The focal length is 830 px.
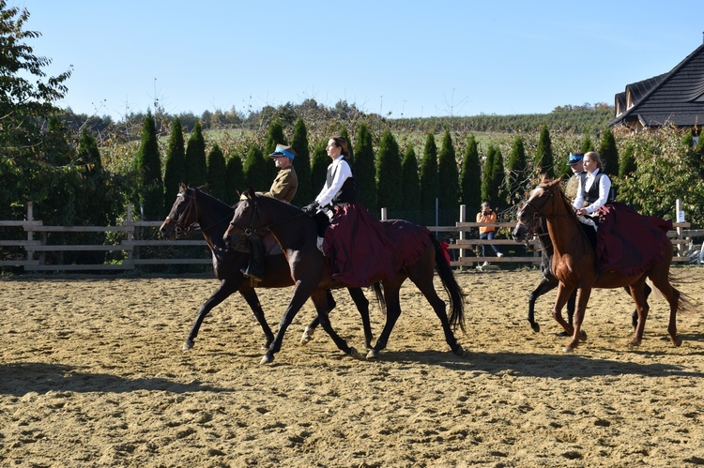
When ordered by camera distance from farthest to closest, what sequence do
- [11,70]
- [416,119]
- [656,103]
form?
[416,119] → [656,103] → [11,70]

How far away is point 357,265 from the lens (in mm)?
8414

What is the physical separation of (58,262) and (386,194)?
30.5 feet

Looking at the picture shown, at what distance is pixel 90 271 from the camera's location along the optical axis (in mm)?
19234

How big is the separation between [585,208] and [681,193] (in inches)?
577

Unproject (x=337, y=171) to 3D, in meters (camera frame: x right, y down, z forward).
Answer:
(-0.15, -0.65, 8.54)

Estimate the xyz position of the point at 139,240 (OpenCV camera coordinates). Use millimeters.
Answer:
(-4916, 152, 19203)

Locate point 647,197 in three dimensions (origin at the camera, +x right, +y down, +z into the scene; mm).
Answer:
(8097, -1004, 22781)

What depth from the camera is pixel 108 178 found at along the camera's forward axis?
20000 millimetres

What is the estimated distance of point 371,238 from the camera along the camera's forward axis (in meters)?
8.58

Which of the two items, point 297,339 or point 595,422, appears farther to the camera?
point 297,339

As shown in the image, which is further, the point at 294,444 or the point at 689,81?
the point at 689,81

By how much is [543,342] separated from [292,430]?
15.3 ft

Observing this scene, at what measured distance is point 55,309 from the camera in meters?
12.8

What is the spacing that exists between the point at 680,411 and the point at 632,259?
317 cm

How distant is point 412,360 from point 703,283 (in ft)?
30.9

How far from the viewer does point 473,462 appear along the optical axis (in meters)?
5.14

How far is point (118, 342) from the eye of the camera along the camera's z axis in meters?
9.76

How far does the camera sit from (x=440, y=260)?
923 cm

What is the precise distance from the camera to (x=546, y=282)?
34.0 feet

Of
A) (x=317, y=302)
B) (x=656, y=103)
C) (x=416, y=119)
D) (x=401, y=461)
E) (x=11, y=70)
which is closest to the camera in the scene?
(x=401, y=461)

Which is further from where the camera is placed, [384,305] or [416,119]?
[416,119]

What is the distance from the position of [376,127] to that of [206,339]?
22675 mm
